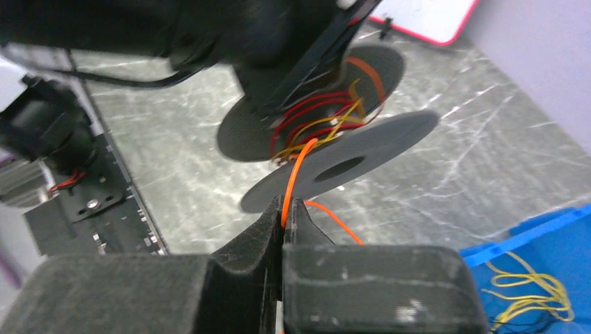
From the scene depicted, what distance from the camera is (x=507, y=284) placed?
1.400 feet

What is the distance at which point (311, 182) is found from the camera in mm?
264

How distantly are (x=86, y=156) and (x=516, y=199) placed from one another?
66.7 cm

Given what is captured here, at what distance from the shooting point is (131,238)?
0.401 m

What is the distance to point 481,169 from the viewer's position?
517 millimetres

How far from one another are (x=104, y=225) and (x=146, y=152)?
0.117 m

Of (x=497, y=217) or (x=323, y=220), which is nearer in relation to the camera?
(x=323, y=220)

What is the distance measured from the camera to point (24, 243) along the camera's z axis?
0.380 meters

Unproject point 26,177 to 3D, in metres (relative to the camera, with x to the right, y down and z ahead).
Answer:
(-0.377, 0.016, 0.412)

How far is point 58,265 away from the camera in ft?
0.111

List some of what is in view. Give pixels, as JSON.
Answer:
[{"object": "orange cable", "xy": [295, 173]}]

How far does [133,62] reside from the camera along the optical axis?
0.516 metres

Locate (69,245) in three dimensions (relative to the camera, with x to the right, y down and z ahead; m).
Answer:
(-0.297, 0.103, 0.384)

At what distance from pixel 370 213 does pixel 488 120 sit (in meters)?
0.313

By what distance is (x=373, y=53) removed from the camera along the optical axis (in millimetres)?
240

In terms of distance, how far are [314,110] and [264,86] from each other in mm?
83

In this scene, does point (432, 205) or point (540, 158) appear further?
point (540, 158)

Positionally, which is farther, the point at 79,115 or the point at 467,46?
the point at 467,46
